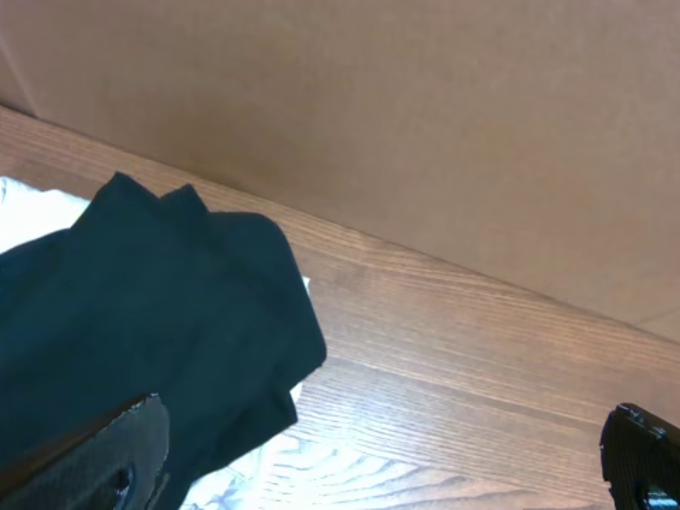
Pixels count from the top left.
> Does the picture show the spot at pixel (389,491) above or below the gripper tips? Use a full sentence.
In the picture, the spot at pixel (389,491) is below the gripper tips.
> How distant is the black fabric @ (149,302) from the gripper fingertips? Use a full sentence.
The distance from the fingertips to the black fabric @ (149,302) is 9.4 in.
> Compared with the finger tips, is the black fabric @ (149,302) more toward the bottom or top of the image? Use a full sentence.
The black fabric @ (149,302) is closer to the top edge than the finger tips.
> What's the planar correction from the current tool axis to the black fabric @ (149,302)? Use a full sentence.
The alignment correction needed for the black fabric @ (149,302) in the end effector's frame is 5.8 in to the left and 3.1 in down.
